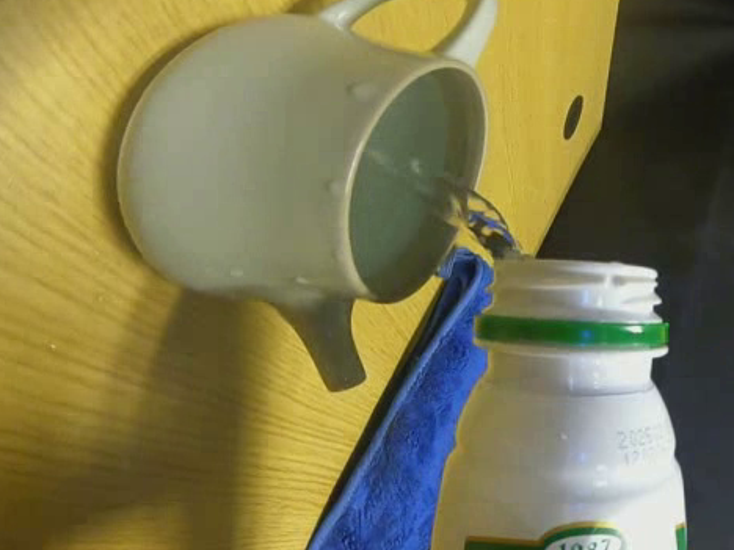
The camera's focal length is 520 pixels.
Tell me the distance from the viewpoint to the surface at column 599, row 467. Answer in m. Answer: 0.067
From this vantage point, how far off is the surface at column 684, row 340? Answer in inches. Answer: 15.2
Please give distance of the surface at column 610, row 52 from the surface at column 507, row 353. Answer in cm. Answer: 60.6
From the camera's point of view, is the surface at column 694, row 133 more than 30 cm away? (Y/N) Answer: Y
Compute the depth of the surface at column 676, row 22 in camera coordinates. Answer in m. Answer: 0.471
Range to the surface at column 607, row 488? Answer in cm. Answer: 6.5
